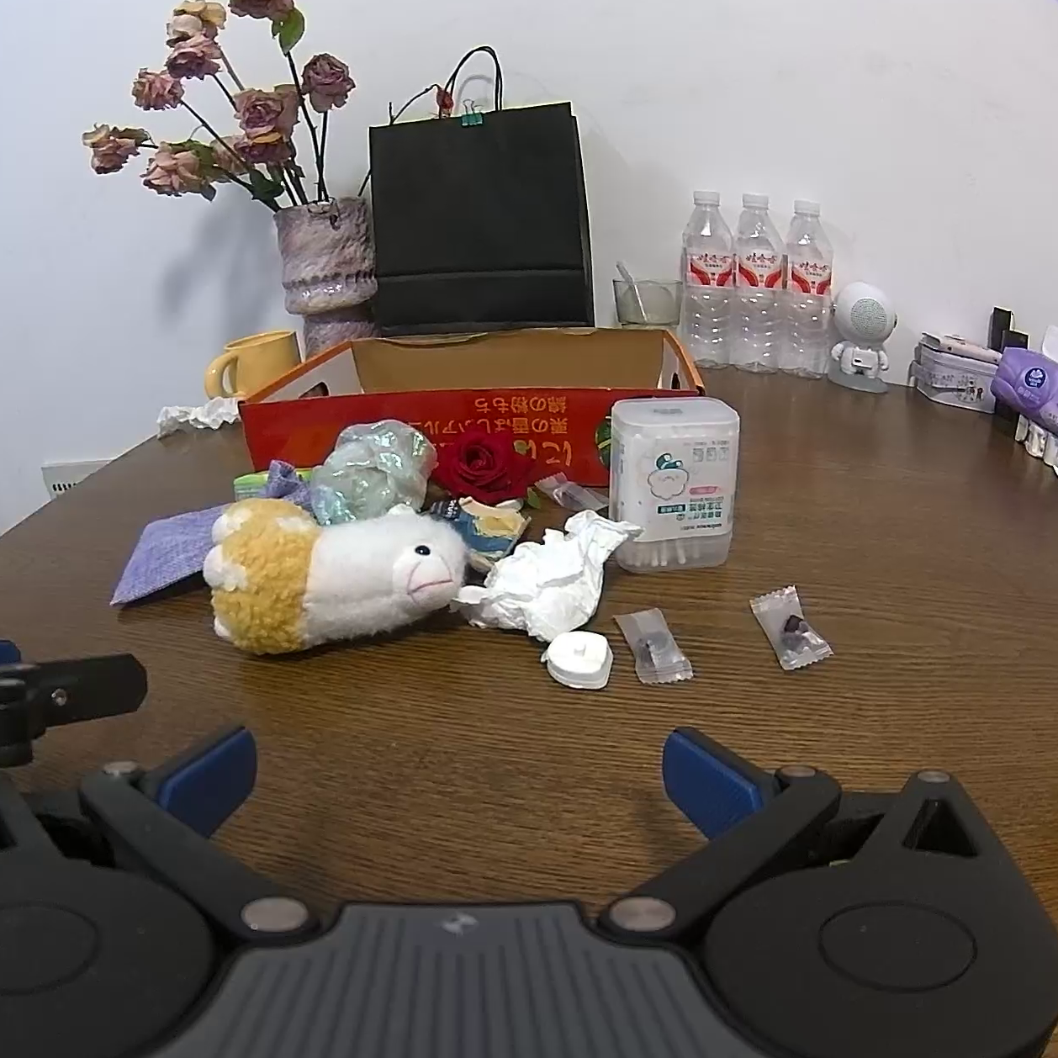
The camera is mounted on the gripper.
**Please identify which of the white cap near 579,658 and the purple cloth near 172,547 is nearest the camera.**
white cap

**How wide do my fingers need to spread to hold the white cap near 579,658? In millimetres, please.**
29

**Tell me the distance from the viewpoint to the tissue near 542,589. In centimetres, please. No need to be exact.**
27

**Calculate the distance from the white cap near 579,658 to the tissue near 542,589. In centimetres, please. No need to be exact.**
4

